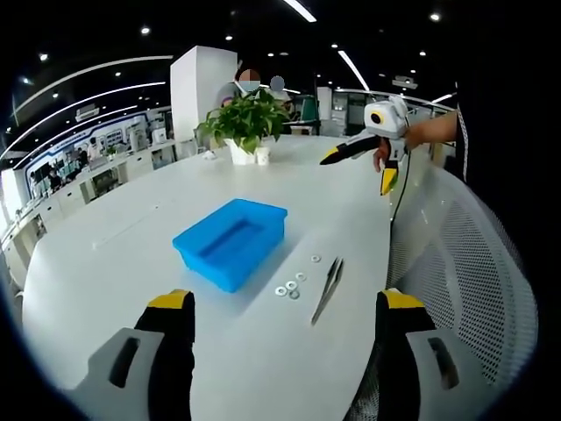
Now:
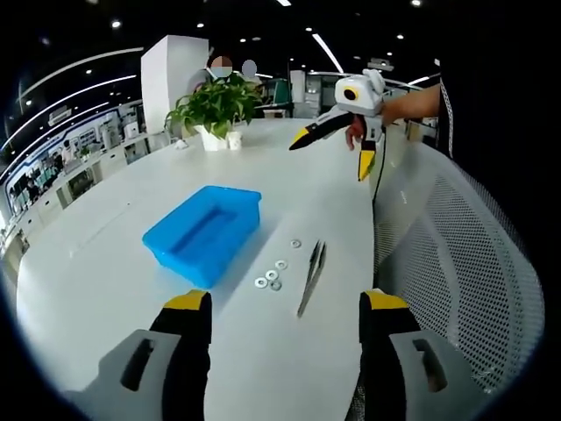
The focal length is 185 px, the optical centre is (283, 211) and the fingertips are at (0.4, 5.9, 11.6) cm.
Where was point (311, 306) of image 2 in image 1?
[325, 315]
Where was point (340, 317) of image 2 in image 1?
[351, 327]
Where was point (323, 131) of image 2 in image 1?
[352, 150]
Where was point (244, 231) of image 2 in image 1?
[269, 243]
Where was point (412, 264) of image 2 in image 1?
[422, 284]
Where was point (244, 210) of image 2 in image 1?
[271, 224]
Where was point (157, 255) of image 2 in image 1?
[185, 258]
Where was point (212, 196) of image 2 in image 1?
[240, 208]
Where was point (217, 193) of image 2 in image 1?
[246, 206]
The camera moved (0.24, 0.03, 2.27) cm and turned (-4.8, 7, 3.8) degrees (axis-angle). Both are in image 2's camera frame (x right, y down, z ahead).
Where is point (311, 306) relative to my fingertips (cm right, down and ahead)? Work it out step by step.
In image 1: (325, 315)
Lens distortion: too large to triangulate
Depth ≈ 18.8 cm
Right of the camera ≈ 3.1 cm
Down from the camera ≈ 10.7 cm
Offset = (right, down, depth) − fingertips = (3.1, 10.7, 18.8) − (0.4, 5.9, 11.6) = (2.7, 4.8, 7.2) cm
Is that point where the fingertips would close? no
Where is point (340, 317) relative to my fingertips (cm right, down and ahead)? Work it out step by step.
In image 1: (351, 327)
Lens distortion: too large to triangulate
Depth ≈ 17.3 cm
Right of the camera ≈ 6.3 cm
Down from the camera ≈ 11.6 cm
Offset = (right, down, depth) − fingertips = (6.3, 11.6, 17.3) − (0.4, 5.9, 11.6) = (5.9, 5.7, 5.7) cm
Is that point where the fingertips would close? no
